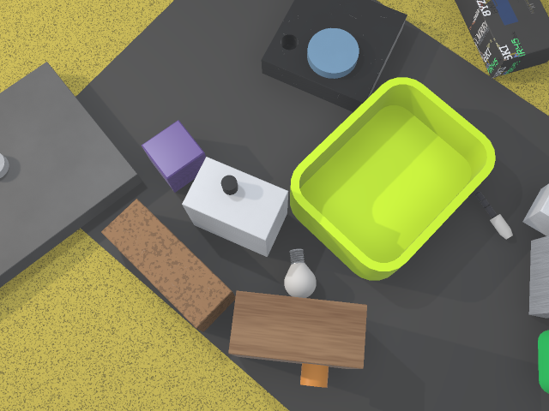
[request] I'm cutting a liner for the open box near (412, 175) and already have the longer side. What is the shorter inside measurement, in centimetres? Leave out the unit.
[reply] 12
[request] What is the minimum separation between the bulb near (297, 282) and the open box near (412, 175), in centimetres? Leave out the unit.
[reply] 2
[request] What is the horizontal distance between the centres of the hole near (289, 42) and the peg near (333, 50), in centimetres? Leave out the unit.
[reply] 5
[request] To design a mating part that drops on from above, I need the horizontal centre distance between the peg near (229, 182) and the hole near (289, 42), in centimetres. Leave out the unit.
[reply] 19
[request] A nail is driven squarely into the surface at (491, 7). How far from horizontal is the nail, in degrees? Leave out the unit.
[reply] 90
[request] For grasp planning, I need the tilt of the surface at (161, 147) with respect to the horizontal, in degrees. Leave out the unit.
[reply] 0
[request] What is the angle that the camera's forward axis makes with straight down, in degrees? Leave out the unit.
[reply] 16
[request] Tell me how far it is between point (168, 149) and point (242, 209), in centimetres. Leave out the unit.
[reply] 11
